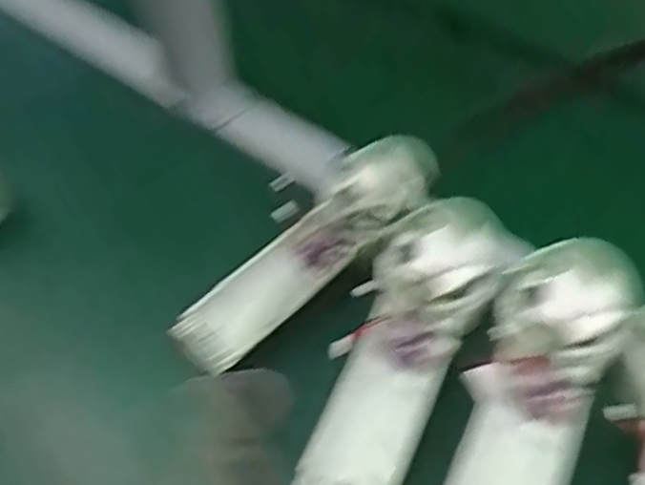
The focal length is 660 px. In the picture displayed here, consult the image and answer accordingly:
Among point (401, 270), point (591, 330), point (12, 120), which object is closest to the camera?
point (591, 330)

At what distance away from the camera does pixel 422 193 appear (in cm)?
40.0

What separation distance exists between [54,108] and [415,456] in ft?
2.027

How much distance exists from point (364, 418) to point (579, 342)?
11.9 cm

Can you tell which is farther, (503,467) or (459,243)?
(459,243)

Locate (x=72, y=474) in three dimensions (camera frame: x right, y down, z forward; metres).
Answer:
(-0.250, 0.232, 0.658)

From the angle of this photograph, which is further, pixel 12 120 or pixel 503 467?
pixel 12 120

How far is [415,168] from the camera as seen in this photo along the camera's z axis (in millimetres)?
399

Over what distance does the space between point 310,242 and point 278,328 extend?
0.195ft

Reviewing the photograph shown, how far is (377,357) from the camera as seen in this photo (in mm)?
342

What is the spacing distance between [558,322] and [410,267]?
8.5 cm

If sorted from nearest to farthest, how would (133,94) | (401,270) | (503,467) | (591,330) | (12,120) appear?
(503,467) → (591,330) → (401,270) → (133,94) → (12,120)

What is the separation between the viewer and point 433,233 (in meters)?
0.375

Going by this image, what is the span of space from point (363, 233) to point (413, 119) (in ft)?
2.097

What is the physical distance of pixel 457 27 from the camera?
920 mm

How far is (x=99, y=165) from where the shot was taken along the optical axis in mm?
619

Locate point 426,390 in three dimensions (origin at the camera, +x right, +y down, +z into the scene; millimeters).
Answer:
(53, 76, 339)

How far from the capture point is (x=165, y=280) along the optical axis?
53.3 centimetres

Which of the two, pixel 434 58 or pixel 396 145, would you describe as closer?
pixel 396 145

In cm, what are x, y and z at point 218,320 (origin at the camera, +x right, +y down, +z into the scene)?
(-5.8, 4.3, 36.6)

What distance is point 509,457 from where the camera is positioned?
0.313m

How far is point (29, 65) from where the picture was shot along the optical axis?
58.2 centimetres
